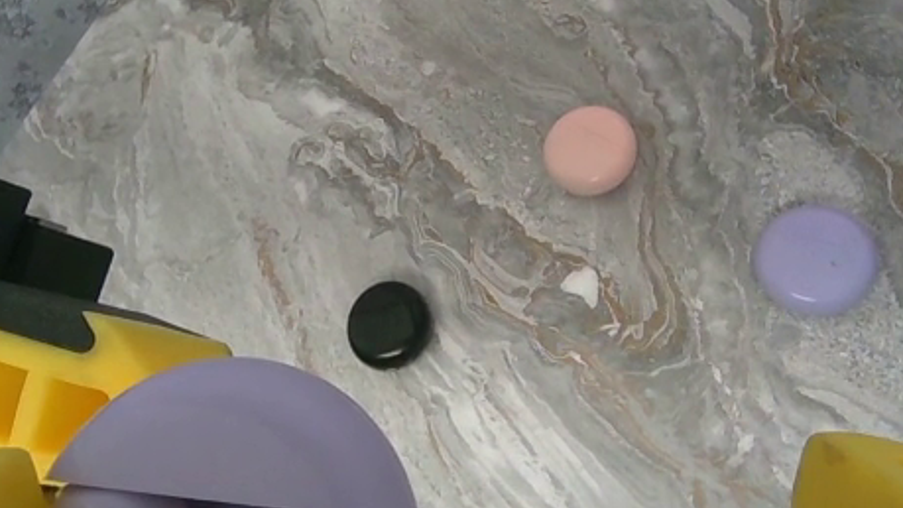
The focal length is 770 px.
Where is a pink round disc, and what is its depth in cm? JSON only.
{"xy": [589, 150], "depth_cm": 40.3}
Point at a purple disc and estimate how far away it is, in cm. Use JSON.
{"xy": [815, 258], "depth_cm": 33.4}
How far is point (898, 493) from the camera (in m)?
0.076
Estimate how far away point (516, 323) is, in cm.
40.6
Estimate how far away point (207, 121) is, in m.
0.576
